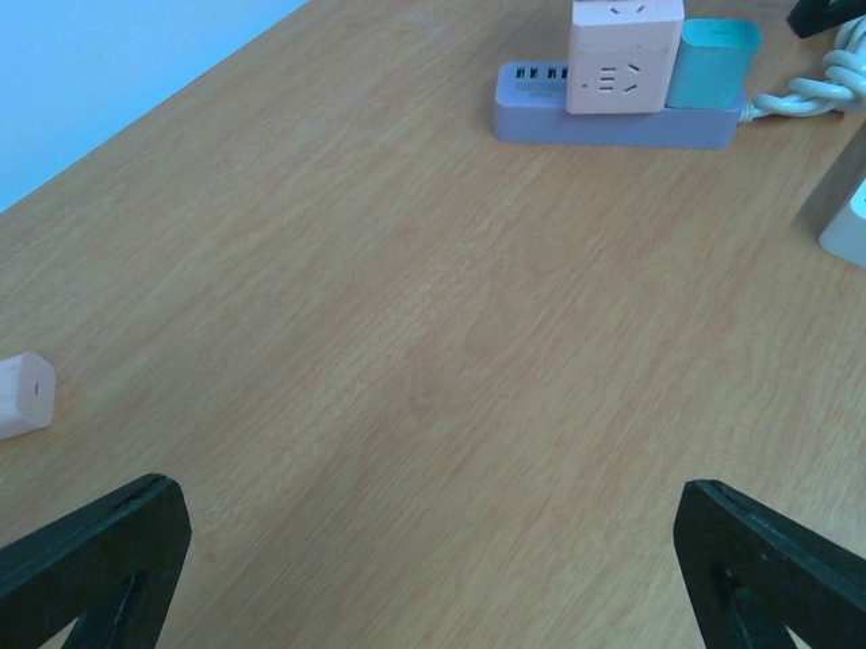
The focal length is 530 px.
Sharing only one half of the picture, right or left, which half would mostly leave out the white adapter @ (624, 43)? Left.
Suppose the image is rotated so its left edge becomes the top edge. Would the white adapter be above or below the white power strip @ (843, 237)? Above.
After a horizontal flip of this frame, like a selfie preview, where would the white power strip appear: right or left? Left.
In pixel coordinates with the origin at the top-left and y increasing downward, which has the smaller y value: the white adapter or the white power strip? The white adapter.
